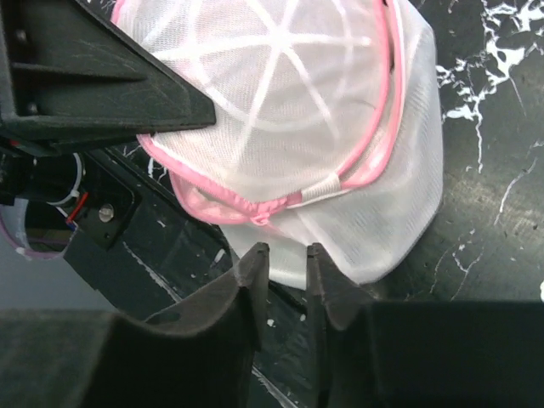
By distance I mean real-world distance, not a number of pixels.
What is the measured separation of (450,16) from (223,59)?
209mm

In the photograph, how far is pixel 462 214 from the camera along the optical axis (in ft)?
0.840

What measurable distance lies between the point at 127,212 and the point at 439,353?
39.7 centimetres

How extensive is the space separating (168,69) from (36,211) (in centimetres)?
37.6

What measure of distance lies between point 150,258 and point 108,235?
5.8 centimetres

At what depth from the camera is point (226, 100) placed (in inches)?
6.95

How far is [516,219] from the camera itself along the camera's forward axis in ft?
0.789

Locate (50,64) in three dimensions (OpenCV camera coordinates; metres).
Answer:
(-0.091, -0.058, 0.161)

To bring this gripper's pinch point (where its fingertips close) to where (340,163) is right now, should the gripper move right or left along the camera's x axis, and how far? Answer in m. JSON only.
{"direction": "right", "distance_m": 0.031}

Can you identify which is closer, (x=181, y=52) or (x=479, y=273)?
(x=181, y=52)

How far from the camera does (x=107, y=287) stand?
39.5 cm

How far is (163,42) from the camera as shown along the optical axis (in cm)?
17.6

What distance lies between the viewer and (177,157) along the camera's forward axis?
0.176 m

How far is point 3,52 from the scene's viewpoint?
14.7 centimetres

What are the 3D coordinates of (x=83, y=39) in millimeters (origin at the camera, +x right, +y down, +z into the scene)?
(-80, -70, 165)

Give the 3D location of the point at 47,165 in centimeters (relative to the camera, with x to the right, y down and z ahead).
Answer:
(-22.1, -3.8, 38.3)

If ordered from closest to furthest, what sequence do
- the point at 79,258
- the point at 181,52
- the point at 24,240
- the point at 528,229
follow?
the point at 181,52 → the point at 528,229 → the point at 79,258 → the point at 24,240

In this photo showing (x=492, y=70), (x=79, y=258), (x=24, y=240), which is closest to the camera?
(x=492, y=70)

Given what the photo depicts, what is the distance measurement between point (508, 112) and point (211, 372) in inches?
10.87

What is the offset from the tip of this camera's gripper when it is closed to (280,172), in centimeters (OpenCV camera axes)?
(-0.1, -3.5, 3.7)

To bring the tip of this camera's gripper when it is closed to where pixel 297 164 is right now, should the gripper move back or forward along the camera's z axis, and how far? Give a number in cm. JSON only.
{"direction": "forward", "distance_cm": 3.9}

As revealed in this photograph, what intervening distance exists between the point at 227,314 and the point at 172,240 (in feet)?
0.992

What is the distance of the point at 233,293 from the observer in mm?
93

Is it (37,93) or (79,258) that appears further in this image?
(79,258)

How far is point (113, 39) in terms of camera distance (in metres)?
0.168

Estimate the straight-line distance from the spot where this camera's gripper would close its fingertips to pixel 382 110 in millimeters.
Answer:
99

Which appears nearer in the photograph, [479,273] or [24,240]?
[479,273]
